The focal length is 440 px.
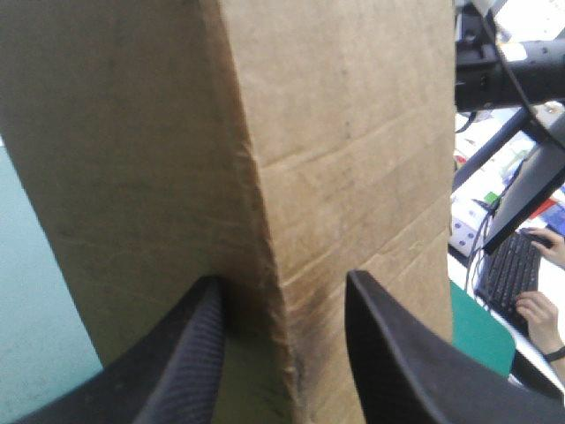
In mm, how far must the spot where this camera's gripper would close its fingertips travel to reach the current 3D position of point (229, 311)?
15

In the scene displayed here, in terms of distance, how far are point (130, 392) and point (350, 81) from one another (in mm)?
100

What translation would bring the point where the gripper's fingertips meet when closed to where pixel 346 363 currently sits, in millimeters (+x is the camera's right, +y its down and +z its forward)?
(21, 26, 26)

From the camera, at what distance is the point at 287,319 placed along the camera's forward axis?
115mm

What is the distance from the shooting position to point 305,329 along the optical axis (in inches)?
4.80

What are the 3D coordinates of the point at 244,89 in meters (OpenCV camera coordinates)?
(-0.007, -0.022, 0.094)

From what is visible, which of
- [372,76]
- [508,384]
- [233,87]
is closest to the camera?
[508,384]

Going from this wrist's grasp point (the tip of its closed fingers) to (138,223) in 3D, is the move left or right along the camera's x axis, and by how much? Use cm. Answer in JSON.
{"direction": "left", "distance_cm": 4.4}

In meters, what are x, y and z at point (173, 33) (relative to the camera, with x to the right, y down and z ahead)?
(-0.023, -0.034, 0.094)

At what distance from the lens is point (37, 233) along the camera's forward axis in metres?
0.53

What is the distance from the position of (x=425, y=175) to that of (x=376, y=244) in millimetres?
52

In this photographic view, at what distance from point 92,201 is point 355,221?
0.09m

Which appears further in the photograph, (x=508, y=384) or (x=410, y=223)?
(x=410, y=223)

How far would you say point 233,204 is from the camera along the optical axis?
10.4 centimetres

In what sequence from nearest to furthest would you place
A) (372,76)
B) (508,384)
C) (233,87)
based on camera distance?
(508,384) → (233,87) → (372,76)

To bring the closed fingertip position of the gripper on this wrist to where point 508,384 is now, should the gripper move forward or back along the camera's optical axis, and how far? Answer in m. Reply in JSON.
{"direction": "back", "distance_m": 0.053}

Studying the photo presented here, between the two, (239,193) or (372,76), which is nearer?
(239,193)

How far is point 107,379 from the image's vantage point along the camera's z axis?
7.2 cm

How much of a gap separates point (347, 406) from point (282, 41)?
0.12m

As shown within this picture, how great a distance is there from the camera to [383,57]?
0.484 feet

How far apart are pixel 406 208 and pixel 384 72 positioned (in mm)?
58

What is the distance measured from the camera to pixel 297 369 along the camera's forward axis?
121 mm

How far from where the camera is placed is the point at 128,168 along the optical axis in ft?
0.41

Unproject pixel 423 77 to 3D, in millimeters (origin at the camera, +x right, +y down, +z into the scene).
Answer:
(58, -45, 177)

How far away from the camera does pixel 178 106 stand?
102 mm

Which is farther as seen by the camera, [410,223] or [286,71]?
[410,223]
